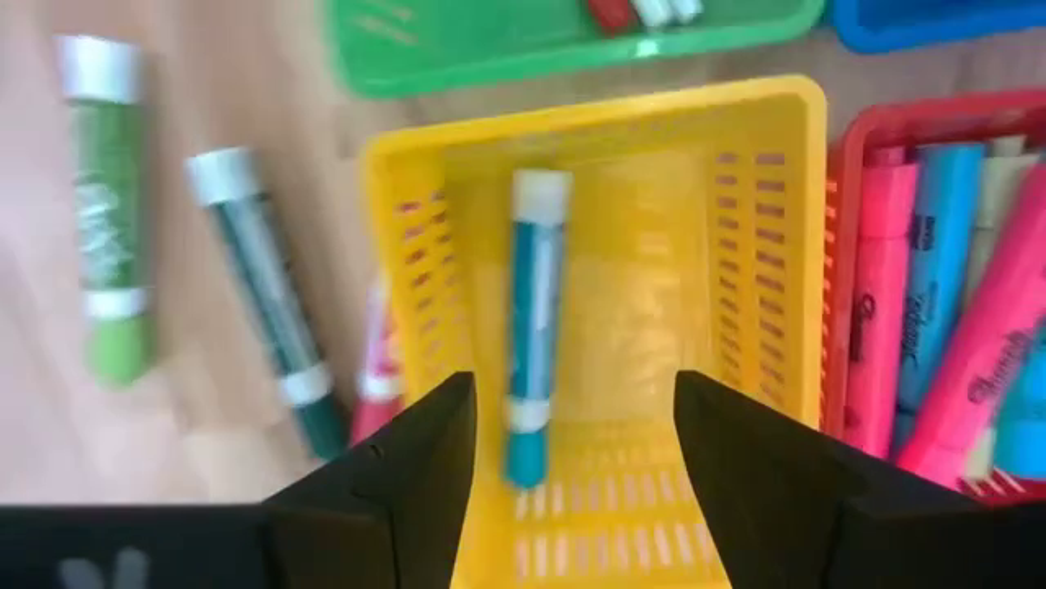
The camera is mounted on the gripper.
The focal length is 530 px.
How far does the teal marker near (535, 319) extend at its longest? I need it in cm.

11.7

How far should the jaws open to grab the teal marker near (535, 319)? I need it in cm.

1.5

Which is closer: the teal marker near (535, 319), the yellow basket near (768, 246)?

yellow basket

